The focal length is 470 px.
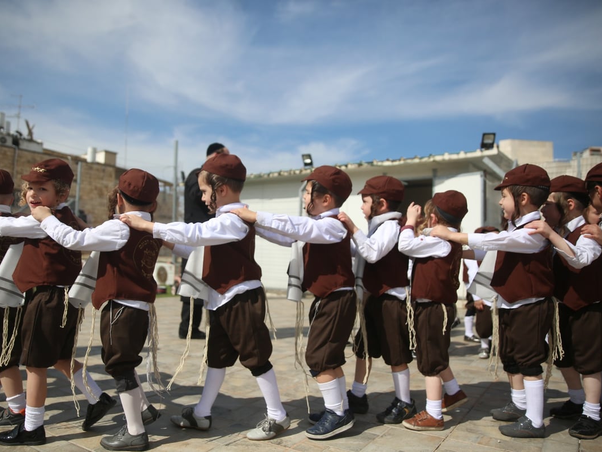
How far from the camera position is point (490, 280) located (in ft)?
11.1

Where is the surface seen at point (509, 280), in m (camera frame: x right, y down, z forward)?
(1.44, 0.38, 3.21)

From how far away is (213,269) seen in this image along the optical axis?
3034 millimetres

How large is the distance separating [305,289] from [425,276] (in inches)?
34.8

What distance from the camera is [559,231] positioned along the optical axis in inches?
145

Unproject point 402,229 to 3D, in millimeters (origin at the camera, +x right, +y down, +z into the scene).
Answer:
(751, 29, 3458)

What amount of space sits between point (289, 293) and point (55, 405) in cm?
215

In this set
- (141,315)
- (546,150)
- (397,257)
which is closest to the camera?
(141,315)

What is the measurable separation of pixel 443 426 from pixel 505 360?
2.12 feet

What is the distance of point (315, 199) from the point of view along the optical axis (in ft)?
10.9

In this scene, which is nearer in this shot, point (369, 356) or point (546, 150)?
point (369, 356)

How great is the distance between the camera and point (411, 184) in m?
12.3

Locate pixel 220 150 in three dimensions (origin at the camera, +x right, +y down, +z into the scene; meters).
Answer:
(-0.98, -0.91, 5.63)

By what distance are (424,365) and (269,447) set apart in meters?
1.21

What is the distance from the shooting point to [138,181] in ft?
9.86

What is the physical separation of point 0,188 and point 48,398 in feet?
5.71

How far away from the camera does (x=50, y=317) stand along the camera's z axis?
298 cm

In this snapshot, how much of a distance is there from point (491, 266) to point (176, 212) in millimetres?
16018

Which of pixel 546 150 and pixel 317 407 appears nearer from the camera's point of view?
pixel 317 407

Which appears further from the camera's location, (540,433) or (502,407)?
(502,407)

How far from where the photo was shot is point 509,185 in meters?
3.30

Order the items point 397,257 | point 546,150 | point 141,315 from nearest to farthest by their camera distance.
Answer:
point 141,315
point 397,257
point 546,150

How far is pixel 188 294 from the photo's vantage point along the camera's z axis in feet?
10.0
